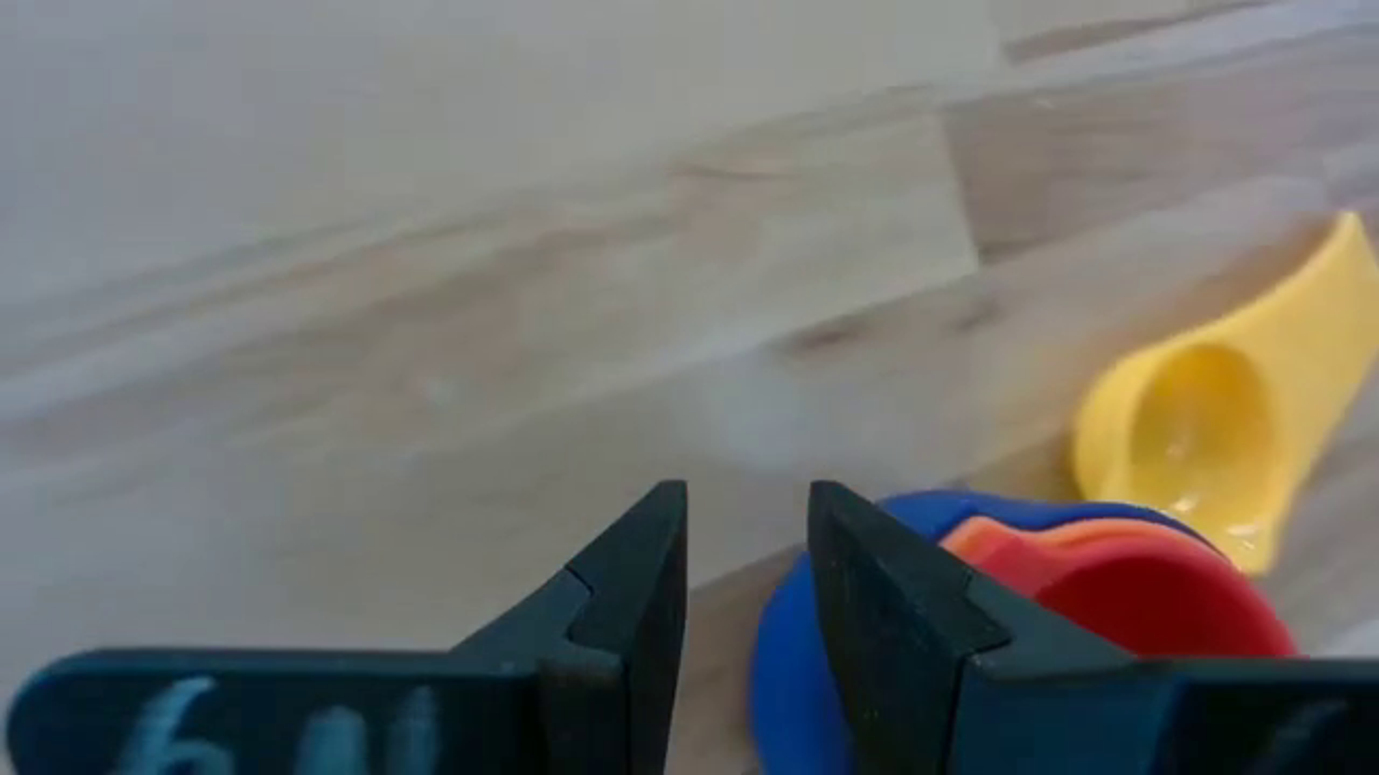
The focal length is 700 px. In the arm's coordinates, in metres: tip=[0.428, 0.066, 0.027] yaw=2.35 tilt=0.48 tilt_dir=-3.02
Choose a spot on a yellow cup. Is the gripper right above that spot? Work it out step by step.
Yellow cup: pixel (1209, 416)
Where the gripper would land: (691, 490)
Offset right in the image: about 0.125 m
Offset up in the image: about 0.014 m
Image right, in the arm's axes = (cos(yaw), sin(yaw)) = (cos(2.35), sin(2.35)) = (-0.703, 0.711)
Image up, in the arm's axes = (-sin(yaw), cos(yaw)) = (-0.711, -0.703)
Move = offset right * image right + offset up * image up = 0.125 * (-0.703, 0.711) + 0.014 * (-0.711, -0.703) = (-0.098, 0.079) m
Goal = tip + move = (0.428, 0.066) + (-0.098, 0.079) = (0.330, 0.145) m
Distance to move = sqrt((-0.098)^2 + 0.079^2) = 0.126 m
Lined up (within 0.02 m)? 0.126 >= 0.02, so no
